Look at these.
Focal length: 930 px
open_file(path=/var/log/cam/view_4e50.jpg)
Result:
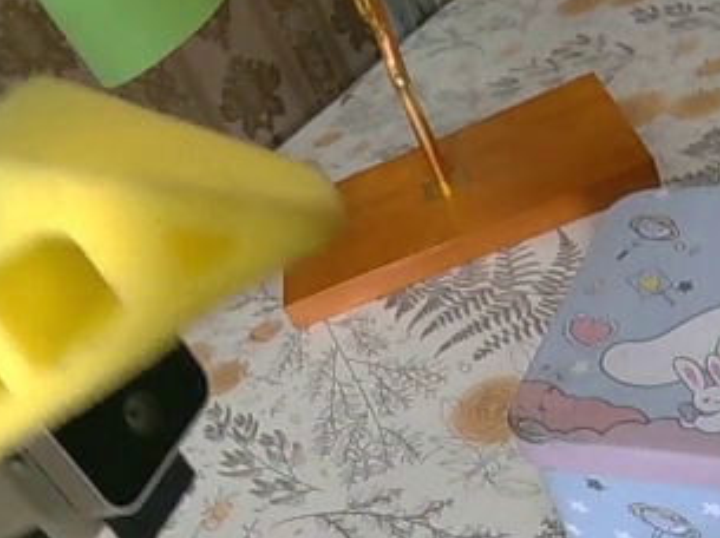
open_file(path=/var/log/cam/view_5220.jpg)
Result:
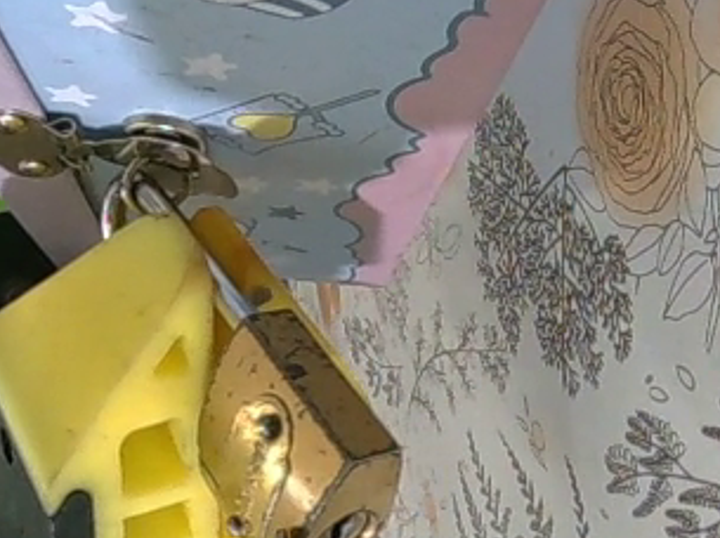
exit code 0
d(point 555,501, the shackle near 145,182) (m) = 0.13
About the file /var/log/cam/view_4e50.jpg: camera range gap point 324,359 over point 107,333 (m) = 0.42
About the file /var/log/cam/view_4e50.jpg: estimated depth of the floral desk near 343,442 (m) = 0.44
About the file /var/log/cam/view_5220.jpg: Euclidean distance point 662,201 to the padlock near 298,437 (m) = 0.08
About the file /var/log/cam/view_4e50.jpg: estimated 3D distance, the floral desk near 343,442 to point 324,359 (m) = 0.07
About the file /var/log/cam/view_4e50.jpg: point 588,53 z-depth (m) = 0.65
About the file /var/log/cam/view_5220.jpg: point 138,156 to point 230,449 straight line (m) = 0.05
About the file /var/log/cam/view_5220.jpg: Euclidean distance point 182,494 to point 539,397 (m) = 0.11
